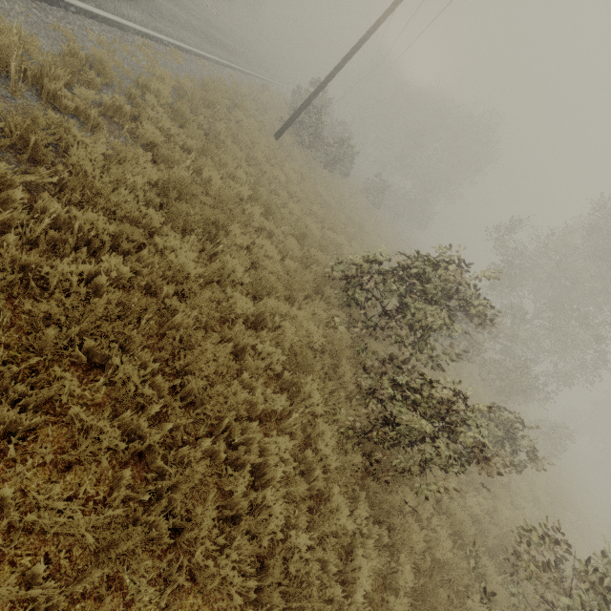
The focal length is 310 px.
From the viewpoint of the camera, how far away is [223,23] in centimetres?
2866

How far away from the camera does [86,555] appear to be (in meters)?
2.44

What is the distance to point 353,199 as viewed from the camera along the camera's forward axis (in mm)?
24078

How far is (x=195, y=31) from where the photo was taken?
52.3ft

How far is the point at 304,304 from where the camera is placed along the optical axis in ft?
23.4

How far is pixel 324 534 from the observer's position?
3.92 m

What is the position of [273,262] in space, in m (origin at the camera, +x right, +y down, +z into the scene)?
(-0.77, -1.05, 7.36)

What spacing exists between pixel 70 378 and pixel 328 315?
5.67 metres

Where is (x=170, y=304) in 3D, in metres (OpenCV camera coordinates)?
(-1.96, -0.02, 4.43)

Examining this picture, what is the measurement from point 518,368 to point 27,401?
2099 cm

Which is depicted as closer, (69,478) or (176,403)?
(69,478)

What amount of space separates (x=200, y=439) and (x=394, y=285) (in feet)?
16.4

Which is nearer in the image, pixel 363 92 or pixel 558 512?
pixel 558 512

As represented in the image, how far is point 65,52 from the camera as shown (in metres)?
5.84

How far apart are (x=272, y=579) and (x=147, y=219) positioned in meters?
5.01

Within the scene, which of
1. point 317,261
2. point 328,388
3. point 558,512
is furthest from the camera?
point 558,512

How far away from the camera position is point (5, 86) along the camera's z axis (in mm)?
4430

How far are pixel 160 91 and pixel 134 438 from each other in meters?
7.93

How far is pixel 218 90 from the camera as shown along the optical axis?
11.4 metres

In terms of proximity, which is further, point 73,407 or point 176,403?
point 176,403

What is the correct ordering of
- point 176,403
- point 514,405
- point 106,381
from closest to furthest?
point 106,381, point 176,403, point 514,405

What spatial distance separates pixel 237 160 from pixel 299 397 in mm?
7892
